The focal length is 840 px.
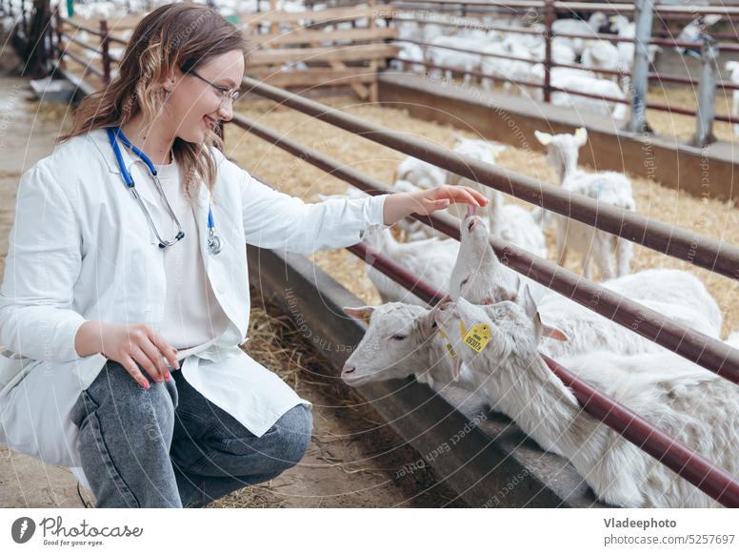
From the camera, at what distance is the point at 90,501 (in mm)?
2318

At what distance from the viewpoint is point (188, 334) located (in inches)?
73.1

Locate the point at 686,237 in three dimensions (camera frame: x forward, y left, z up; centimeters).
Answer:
(165, -63, 8)

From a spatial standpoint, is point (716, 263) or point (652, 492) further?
point (652, 492)

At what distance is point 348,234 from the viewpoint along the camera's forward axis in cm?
209

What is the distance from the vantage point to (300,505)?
232cm

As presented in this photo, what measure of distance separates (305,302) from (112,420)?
5.81 feet

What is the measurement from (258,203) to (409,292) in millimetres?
1114

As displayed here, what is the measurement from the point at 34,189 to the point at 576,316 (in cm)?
167

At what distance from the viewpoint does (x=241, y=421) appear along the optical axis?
182 centimetres

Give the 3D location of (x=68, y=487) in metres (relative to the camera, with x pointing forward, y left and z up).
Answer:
(2.38, 0.86, -0.60)

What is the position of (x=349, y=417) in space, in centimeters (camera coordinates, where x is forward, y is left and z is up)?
(280, 7, -47)

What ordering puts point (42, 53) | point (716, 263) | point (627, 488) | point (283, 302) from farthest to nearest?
point (42, 53) > point (283, 302) > point (627, 488) > point (716, 263)

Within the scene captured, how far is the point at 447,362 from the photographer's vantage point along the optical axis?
7.46 feet

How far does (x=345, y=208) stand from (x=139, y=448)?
31.0 inches

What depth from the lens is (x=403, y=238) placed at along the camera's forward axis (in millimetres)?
4819

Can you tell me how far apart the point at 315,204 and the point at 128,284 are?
0.60 m

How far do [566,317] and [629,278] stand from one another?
518 mm

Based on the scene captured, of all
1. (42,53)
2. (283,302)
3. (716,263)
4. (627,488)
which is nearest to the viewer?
(716,263)

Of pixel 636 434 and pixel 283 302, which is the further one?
pixel 283 302

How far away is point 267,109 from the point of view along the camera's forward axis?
31.3 ft

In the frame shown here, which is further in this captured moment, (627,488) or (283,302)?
(283,302)

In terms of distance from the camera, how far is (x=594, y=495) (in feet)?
6.37
